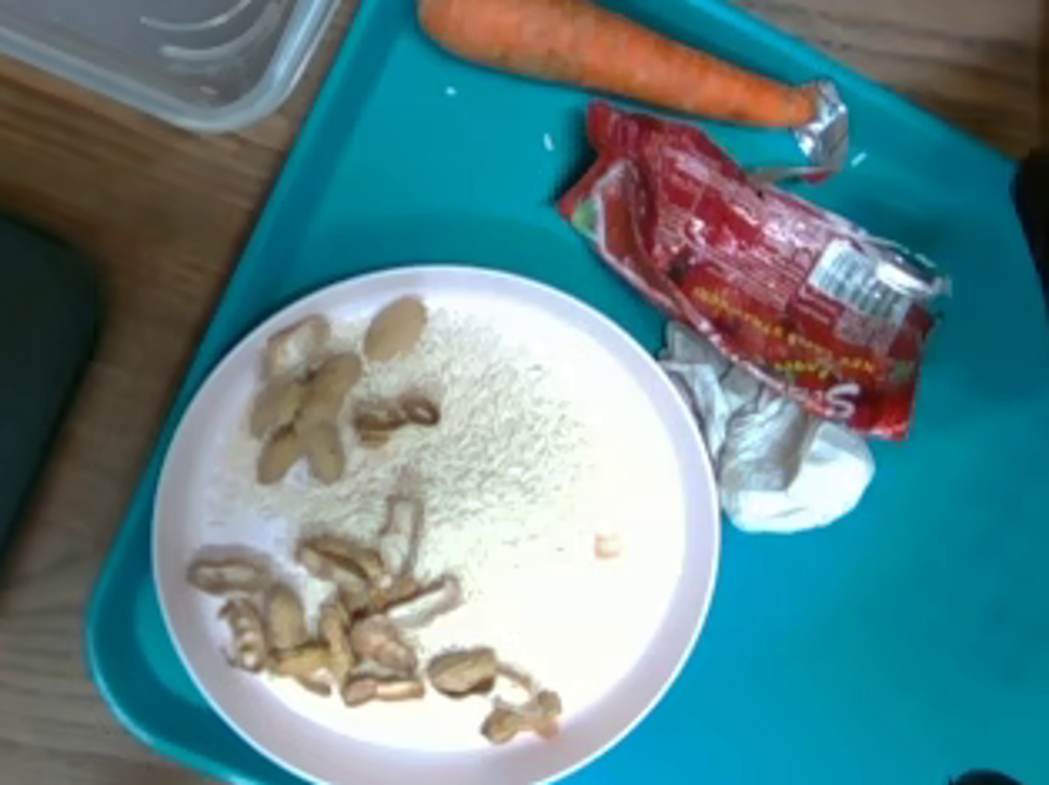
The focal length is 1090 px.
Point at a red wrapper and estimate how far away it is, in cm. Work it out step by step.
Pixel: (790, 288)
Edge pixels: (590, 171), (916, 367)
Span in pixels = sqrt((916 - 590)**2 + (367 - 171)**2) = 380 px
True span ~ 12.2 cm
Distance = focal length * true span / span in pixels = 1090 * 12.2 / 380 = 35.0 cm
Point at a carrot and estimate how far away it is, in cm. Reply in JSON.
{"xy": [506, 21], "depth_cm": 31.9}
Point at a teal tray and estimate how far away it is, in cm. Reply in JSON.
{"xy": [1020, 626], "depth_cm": 39.4}
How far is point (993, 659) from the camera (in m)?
0.397
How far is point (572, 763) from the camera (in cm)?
37.9
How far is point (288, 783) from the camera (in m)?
0.383
